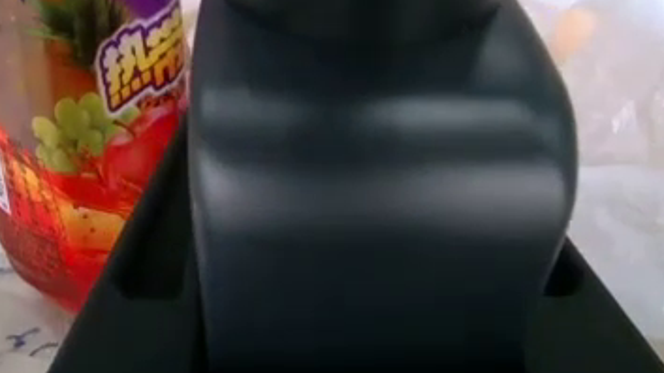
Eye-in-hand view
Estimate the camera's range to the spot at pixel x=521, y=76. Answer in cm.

6cm

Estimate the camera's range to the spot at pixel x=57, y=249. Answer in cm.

14cm

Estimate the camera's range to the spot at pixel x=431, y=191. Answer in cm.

6cm

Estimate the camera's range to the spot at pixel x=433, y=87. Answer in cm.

6cm

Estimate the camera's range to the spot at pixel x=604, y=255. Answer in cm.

15cm

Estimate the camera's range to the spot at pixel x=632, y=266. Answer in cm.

14cm

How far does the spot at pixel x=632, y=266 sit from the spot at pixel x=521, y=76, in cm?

10cm

